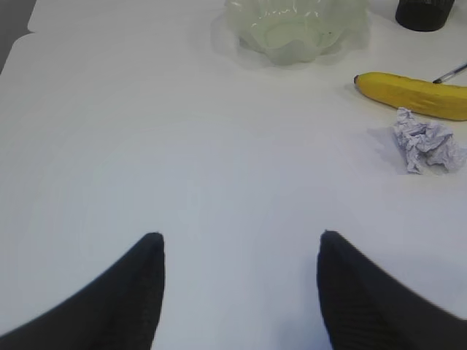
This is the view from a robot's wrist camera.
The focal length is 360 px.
Q: How far must I push the gripper forward so the fingertips line up with the banana located at column 435, row 100?
(A) 73.3 centimeters
(B) 33.9 centimeters
A: B
Q: Could you tell me how far to the left or right the banana located at column 435, row 100 is from the fingers?
(A) 24.0 centimeters to the right
(B) 24.0 centimeters to the left
A: A
